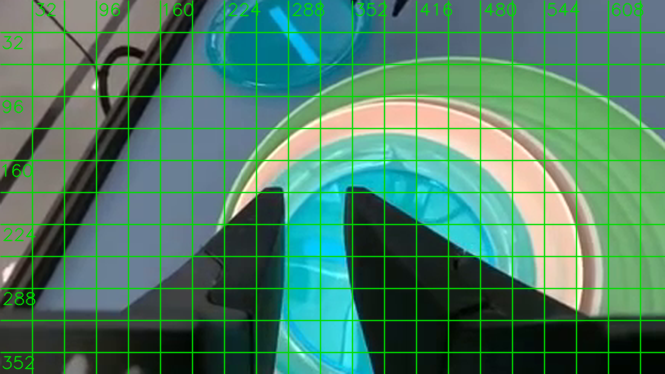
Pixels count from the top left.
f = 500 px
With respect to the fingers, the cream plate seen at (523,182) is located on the right.
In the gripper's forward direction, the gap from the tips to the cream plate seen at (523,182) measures 14.7 cm.
